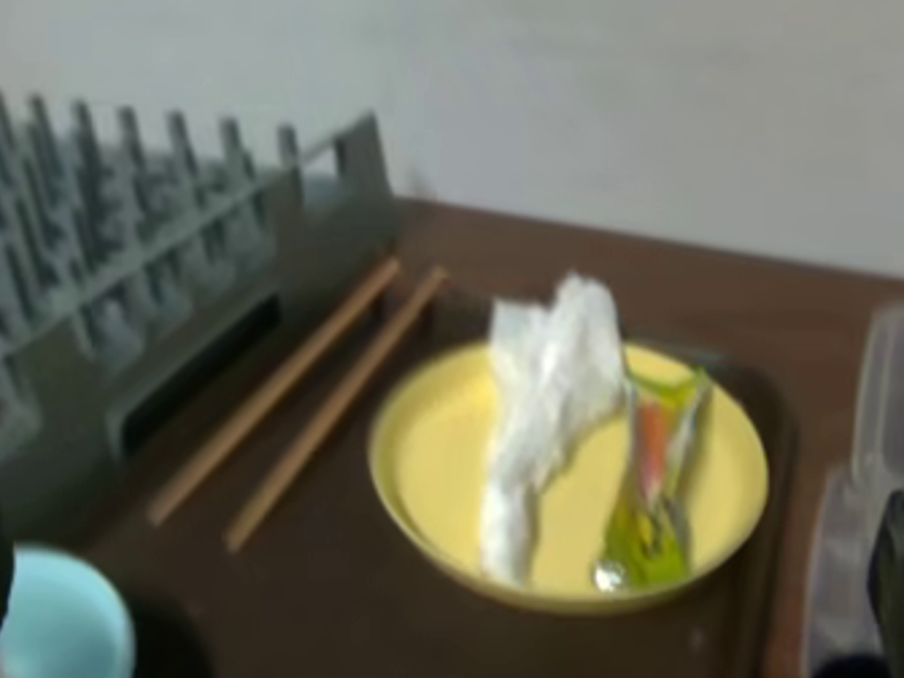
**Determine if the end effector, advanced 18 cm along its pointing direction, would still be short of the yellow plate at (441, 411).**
yes

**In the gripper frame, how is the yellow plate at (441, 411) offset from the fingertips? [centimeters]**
right: 0.4 cm, down: 20.5 cm, forward: 31.6 cm

